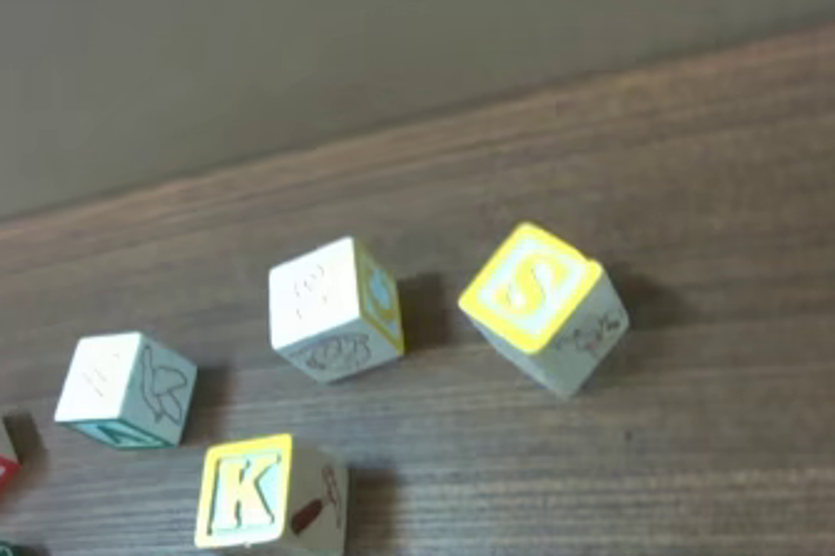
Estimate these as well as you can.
Suppose the planner mirrors the frame horizontally. Which side, right or left, holds the plain-faced cube near (130, 380)?

right

With the camera held level facing south, which way from centre lies the plain-faced cube near (130, 380), west or east?

east

